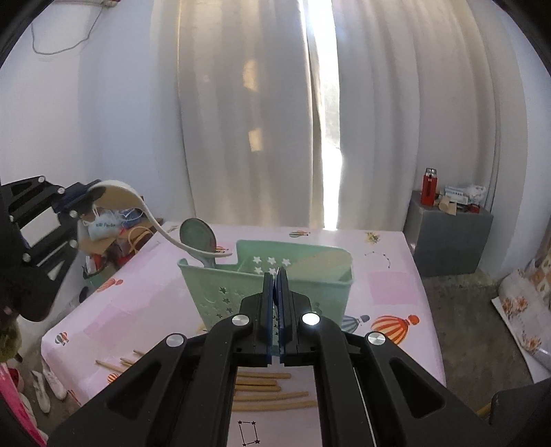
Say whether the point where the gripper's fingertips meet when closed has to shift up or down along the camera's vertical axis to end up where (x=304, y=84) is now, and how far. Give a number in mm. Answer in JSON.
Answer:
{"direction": "up", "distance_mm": 745}

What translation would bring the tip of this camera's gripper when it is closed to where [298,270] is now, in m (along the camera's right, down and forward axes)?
(0.020, 0.001, 0.049)

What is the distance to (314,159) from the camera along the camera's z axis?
3.462 feet

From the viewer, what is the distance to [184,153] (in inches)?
47.66

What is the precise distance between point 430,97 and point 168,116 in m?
1.51

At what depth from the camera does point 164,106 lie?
0.97 metres

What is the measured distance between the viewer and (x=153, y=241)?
1.849 feet

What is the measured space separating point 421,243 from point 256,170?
99.6cm

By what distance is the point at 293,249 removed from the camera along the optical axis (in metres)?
0.24

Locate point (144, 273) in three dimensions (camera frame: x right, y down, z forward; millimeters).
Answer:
(-302, 110, 421)

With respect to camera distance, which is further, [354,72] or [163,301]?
[354,72]

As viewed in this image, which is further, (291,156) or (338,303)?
(291,156)

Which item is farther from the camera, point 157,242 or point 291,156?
point 291,156

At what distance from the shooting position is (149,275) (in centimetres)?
41.4

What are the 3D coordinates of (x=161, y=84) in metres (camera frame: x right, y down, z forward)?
(-0.648, -0.824, 0.891)

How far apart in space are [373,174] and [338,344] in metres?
1.13

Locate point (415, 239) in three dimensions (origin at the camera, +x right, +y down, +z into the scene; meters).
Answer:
(0.713, 0.067, 0.887)

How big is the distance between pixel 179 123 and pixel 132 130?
304 mm

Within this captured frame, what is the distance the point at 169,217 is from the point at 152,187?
0.21m

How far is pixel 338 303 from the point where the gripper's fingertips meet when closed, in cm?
8.6

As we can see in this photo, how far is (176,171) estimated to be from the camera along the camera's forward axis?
45.99 inches

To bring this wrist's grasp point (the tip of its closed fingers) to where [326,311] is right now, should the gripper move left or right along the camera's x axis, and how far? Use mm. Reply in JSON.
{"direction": "right", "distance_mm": 50}

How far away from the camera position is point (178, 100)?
1055 millimetres

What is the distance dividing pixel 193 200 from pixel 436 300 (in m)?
1.57

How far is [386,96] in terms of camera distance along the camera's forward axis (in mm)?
802

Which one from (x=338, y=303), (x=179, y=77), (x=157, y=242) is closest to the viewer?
(x=338, y=303)

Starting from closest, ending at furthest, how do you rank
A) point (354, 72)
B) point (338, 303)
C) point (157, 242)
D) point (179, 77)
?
point (338, 303) → point (157, 242) → point (354, 72) → point (179, 77)
